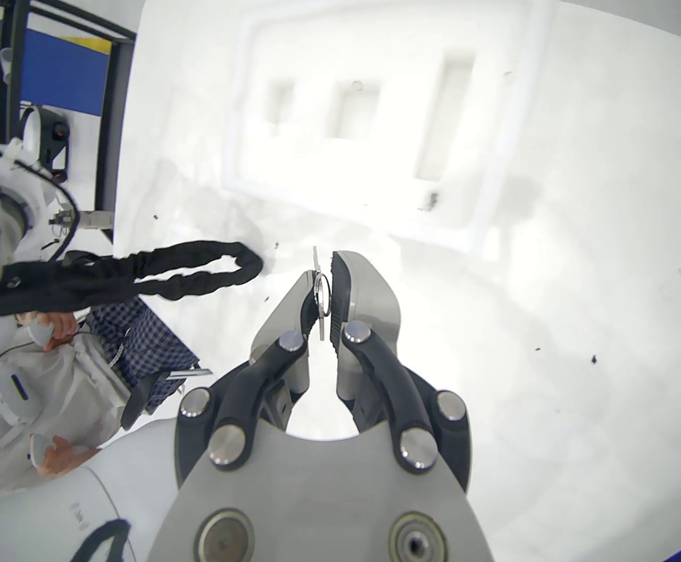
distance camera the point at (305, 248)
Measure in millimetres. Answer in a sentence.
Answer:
The depth of the point at (305, 248) is 329 millimeters.
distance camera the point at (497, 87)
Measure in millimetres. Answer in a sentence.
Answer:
The depth of the point at (497, 87) is 187 millimeters.
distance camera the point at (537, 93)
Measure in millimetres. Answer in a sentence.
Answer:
The depth of the point at (537, 93) is 189 millimeters.
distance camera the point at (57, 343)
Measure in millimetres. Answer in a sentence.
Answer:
The depth of the point at (57, 343) is 728 millimeters.
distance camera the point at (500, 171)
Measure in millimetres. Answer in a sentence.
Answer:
The depth of the point at (500, 171) is 193 millimeters.
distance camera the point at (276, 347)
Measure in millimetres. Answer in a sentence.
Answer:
The depth of the point at (276, 347) is 83 millimeters.
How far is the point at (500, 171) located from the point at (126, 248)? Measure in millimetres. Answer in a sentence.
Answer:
The distance separating the point at (500, 171) and the point at (126, 248) is roughly 713 millimeters.
